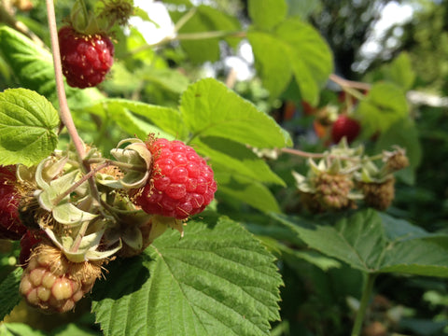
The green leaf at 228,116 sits 17.6 cm from the camera.
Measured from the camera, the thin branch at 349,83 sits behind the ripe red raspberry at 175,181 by 19.2 cm.
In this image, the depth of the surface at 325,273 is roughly 28.1 cm.
